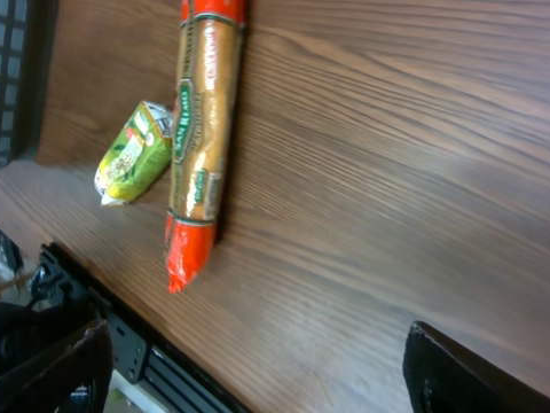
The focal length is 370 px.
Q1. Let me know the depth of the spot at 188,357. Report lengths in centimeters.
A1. Somewhere near 43.5 cm.

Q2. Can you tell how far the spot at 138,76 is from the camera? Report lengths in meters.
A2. The depth is 0.434 m.

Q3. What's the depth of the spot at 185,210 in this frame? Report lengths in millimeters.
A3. 338 mm, roughly.

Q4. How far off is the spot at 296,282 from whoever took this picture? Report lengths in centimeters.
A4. Around 35.6 cm.

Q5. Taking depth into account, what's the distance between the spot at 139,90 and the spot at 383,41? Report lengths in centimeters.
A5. About 28.3 cm, straight-line.

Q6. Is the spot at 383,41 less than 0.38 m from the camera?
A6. Yes.

